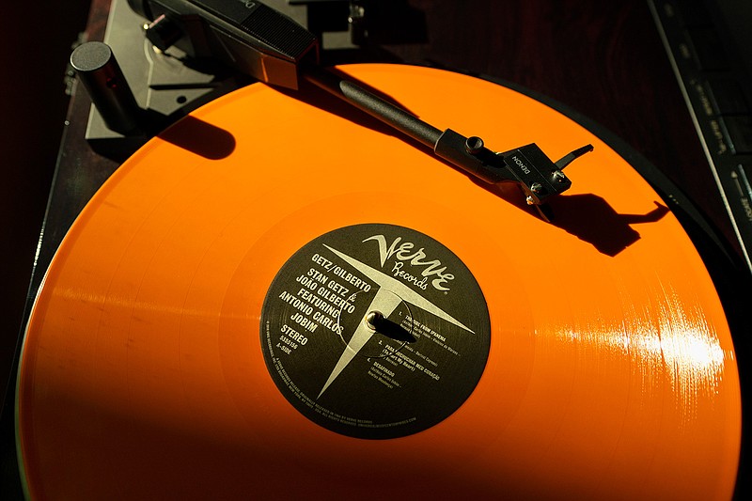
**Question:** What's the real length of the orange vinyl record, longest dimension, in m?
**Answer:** About 0.301 metres

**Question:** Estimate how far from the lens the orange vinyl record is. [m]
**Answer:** About 0.407 metres

